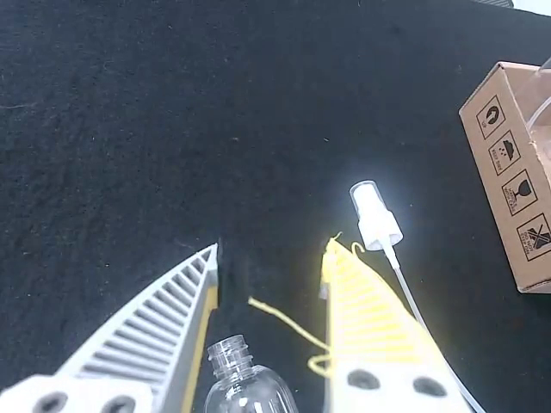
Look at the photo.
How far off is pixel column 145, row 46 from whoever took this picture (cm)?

approx. 30.8 centimetres

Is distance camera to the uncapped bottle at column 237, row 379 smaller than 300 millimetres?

yes

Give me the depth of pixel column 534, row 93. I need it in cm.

approx. 28.2 centimetres

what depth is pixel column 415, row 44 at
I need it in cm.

approx. 36.3 centimetres

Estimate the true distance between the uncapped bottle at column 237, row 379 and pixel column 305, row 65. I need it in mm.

approx. 247 millimetres

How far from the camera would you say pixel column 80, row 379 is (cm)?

approx. 7.5 centimetres

